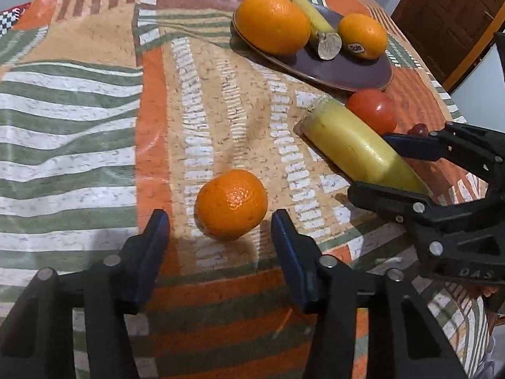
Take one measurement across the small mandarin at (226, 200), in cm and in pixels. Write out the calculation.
Real span: about 3.2 cm
Opposite edges: (212, 179), (248, 232)
Span in pixels = sqrt((248 - 212)^2 + (232 - 179)^2) = 64 px
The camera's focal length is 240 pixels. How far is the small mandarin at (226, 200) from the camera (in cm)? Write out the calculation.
Distance from the camera = focal length * real span / span in pixels = 240 * 3.2 / 64 = 12.0 cm
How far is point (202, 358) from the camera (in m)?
0.083
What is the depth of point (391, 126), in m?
0.153
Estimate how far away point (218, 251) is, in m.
0.120
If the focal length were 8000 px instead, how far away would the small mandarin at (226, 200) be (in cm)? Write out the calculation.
Distance from the camera = focal length * real span / span in pixels = 8000 * 3.2 / 64 = 400.0 cm
